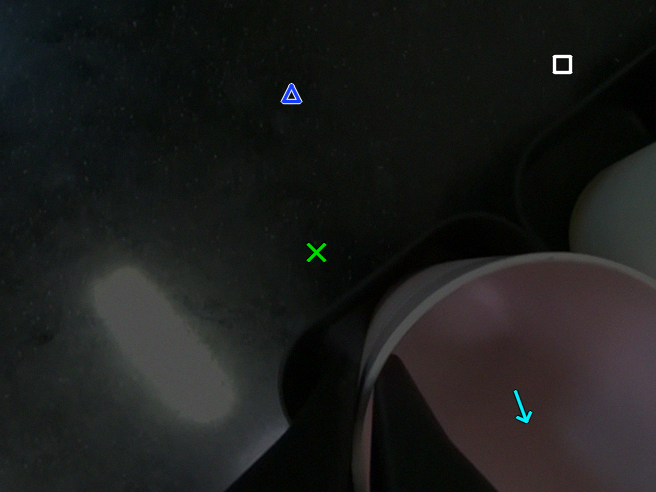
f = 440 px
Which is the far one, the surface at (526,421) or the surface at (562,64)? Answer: Comparing how far the surface at (526,421) and the surface at (562,64) are from the camera, the farther is the surface at (562,64).
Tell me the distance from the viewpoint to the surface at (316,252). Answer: The surface at (316,252) sits 16.8 cm from the camera.
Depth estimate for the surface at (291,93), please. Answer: From where the picture was taken, the surface at (291,93) is about 17.2 cm away.
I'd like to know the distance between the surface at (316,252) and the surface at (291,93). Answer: distance from the surface at (316,252) to the surface at (291,93) is roughly 6.2 cm
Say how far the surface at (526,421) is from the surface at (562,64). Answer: The surface at (562,64) lies at a distance from the surface at (526,421) of about 13.9 cm.
